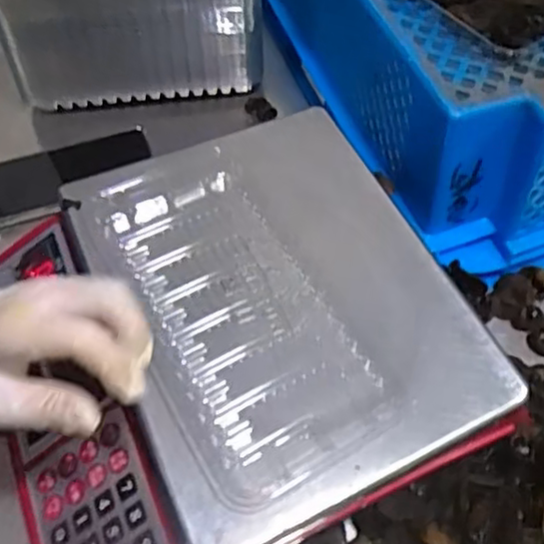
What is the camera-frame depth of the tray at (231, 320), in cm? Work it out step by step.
Edge pixels: (153, 192), (312, 477)
True span across the view ≈ 21.2 cm
Span in the image = √((312 - 153)² + (477 - 192)²) = 326 px
Focal length ≈ 680 px
Distance from the camera = focal length · true span / span in the image = 680 · 21.2 / 326 = 44.2 cm
